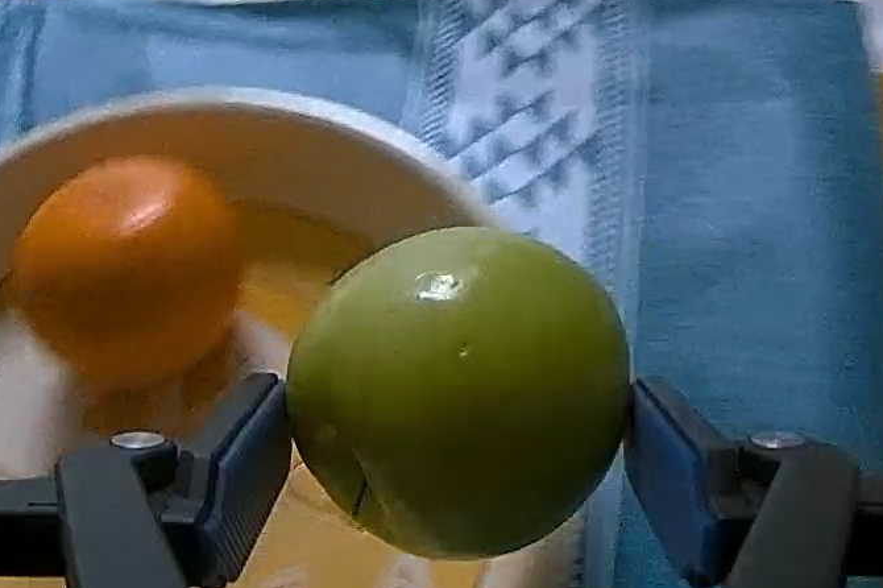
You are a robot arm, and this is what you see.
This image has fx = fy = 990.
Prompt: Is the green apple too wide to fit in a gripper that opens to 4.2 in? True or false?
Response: False

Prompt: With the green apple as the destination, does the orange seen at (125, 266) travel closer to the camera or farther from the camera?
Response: Closer

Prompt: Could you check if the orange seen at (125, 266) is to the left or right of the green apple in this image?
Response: Left

